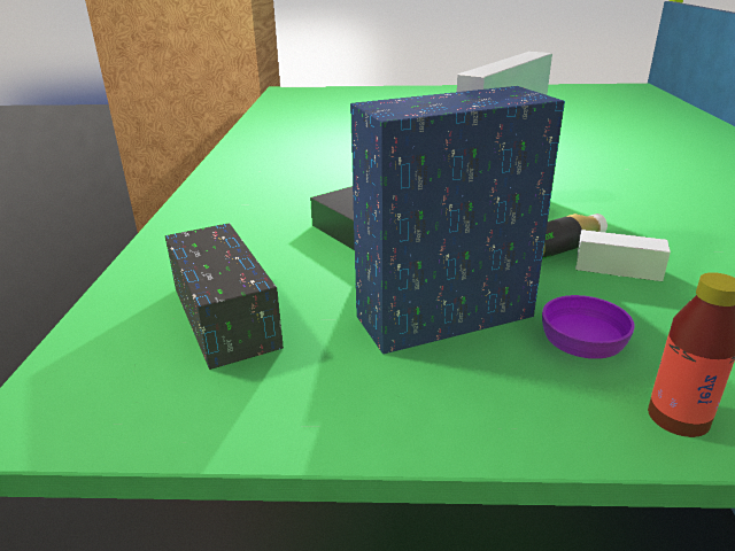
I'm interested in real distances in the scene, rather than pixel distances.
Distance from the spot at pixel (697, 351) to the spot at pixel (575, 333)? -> about 17 cm
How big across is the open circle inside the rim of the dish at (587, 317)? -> about 9 cm
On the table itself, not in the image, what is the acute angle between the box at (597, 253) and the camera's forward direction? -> about 71 degrees
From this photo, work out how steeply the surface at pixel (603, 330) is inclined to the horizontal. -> about 0 degrees
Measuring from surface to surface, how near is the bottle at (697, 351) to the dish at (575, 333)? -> about 6 cm
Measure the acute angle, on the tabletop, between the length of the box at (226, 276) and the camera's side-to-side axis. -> about 64 degrees
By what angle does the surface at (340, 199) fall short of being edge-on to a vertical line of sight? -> about 90 degrees
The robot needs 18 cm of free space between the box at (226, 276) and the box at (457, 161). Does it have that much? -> no
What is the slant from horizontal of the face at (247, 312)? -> about 90 degrees
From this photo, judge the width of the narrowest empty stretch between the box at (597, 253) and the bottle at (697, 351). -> about 23 cm
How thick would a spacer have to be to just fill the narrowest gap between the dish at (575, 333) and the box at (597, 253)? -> about 11 cm
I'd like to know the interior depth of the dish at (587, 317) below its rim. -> about 2 cm
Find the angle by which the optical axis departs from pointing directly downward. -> about 61 degrees
